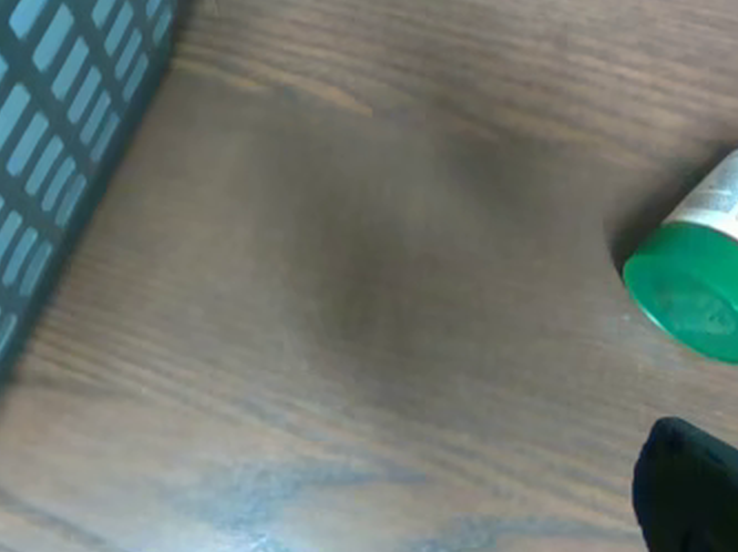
Prompt: distance from camera to the green cap? No need to be exact.
Response: 0.30 m

Prompt: In the photo, does the green cap appear to the left of the hand?
Response: no

